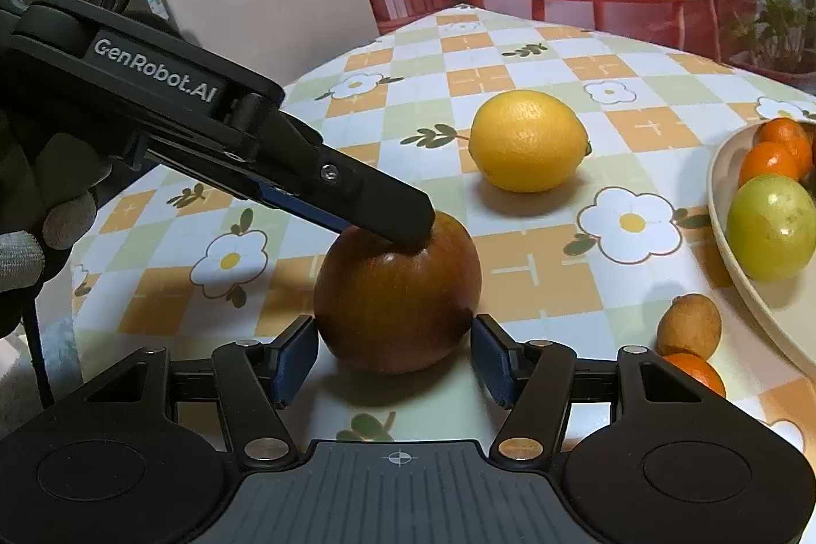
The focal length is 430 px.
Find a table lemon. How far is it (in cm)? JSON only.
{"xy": [528, 141], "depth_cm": 20.0}
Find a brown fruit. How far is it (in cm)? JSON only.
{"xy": [390, 311], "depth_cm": 12.4}
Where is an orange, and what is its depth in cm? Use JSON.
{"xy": [762, 160], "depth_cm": 15.5}
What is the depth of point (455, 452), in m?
0.06
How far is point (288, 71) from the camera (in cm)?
116.1
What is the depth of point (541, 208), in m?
0.22
